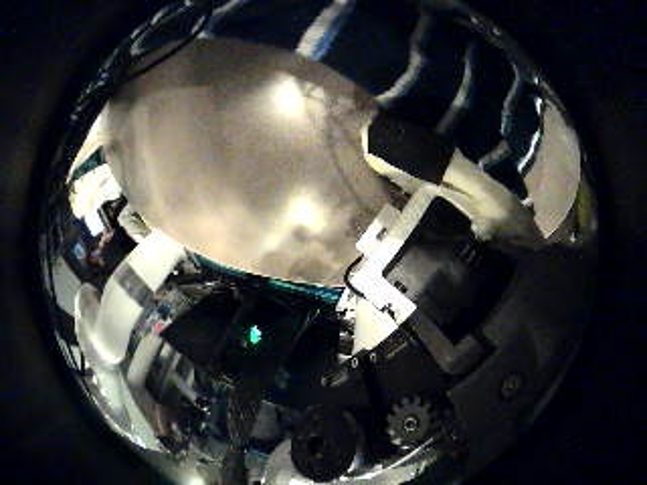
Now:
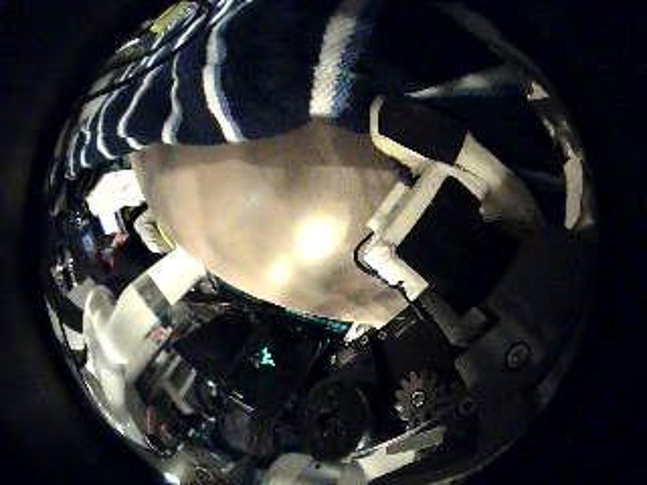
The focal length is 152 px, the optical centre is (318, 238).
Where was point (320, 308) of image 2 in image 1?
[297, 270]
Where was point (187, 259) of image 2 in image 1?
[165, 241]
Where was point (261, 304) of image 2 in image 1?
[244, 276]
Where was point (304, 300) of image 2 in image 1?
[277, 261]
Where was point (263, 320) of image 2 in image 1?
[247, 294]
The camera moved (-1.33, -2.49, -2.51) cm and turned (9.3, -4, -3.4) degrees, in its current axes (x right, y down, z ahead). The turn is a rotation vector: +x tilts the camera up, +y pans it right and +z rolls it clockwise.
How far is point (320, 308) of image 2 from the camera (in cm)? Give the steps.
In image 1: (297, 270)
Lens distortion: small
Corrected for the turn = (297, 270) rotated by (-9.3, 4, 3.4) degrees = (304, 295)
Disparity in x = 304 - 320 = -16 px
Pixels from centre = 304 - 318 = -14 px
Depth = (focal length × move right - pixels from centre × move ahead) / disparity = (152 × (-1.33) - (-14) × (-2.51)) / (-16) = (-202.16 - 35.14) / (-16) = -237.3 / (-16) = 14.8 cm
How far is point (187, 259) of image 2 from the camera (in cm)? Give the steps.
In image 1: (165, 241)
Lens distortion: too large to triangulate
Depth ≈ 26.4 cm
